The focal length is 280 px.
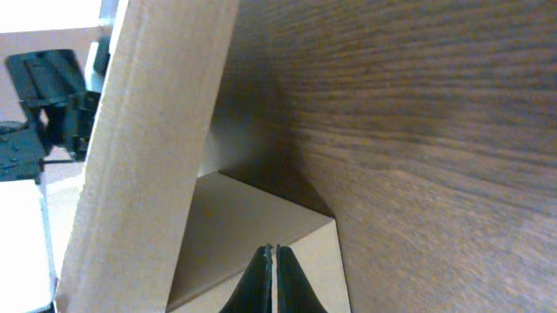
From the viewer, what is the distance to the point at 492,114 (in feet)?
0.274

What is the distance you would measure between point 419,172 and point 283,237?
7.5 cm

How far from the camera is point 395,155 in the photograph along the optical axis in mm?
116

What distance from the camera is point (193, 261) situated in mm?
142

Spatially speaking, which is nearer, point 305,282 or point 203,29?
point 305,282

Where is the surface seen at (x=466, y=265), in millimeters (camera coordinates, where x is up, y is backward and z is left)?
(-41, -105, -72)

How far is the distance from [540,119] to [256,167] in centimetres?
18.1

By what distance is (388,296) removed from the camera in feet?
0.480

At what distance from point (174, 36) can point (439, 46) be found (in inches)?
3.44

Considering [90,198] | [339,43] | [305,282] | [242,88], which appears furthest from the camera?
[242,88]

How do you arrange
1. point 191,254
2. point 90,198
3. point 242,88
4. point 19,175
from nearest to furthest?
point 90,198, point 191,254, point 242,88, point 19,175

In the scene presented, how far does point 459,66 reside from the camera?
87 millimetres

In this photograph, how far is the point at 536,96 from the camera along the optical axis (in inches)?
2.91

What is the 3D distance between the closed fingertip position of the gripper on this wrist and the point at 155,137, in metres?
0.059

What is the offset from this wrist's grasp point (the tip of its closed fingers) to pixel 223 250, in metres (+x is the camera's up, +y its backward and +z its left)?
(-0.015, -0.054, 0.028)

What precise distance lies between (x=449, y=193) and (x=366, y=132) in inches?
1.59

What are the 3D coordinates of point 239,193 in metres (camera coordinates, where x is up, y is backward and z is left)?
(-0.031, -0.230, 0.029)

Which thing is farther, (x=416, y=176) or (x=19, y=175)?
(x=19, y=175)

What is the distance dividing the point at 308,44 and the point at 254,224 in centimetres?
10.6

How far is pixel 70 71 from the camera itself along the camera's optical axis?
1.104 ft

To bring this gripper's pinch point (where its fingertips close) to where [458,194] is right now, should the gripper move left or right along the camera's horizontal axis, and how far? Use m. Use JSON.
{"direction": "right", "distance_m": 0.065}

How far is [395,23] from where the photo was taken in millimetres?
99

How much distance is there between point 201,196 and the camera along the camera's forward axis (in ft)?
0.776

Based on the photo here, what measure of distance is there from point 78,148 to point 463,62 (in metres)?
0.346

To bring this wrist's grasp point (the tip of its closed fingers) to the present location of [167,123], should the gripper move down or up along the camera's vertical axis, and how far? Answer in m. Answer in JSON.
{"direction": "up", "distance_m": 0.046}

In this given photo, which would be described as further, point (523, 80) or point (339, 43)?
point (339, 43)

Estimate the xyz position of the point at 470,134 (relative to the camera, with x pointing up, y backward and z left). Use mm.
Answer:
(7, -90, -62)
